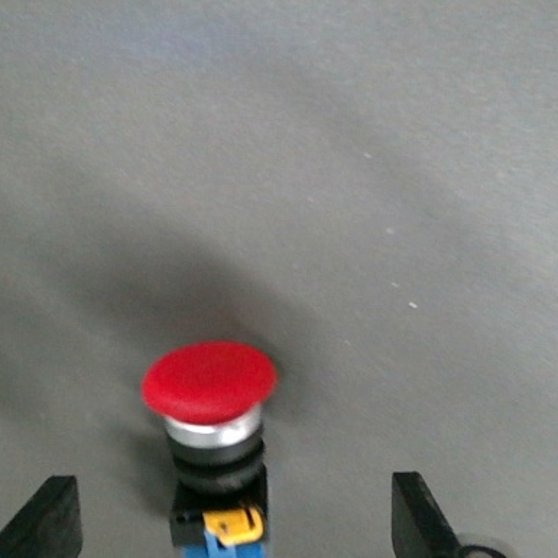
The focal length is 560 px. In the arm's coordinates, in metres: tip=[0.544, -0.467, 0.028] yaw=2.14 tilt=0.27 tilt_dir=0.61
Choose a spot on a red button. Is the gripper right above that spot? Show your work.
Red button: at (211, 380)
Going straight down, the gripper lands at: (238, 512)
Error right in the picture ≈ -0.006 m
Error up in the picture ≈ 0.039 m
Picture right, in the arm's axes = (cos(yaw), sin(yaw)) = (cos(2.14), sin(2.14)) = (-0.539, 0.842)
Picture up, in the arm's axes = (-sin(yaw), cos(yaw)) = (-0.842, -0.539)
Move = error right · picture right + error up · picture up = -0.006 · (-0.539, 0.842) + 0.039 · (-0.842, -0.539) = (-0.030, -0.026) m
New position = tip + move = (0.544, -0.467) + (-0.030, -0.026) = (0.514, -0.493) m
Distance to move = √((-0.030)² + (-0.026)²) = 0.040 m
Lined up (within 0.02 m)? 0.040 ≥ 0.02, so no
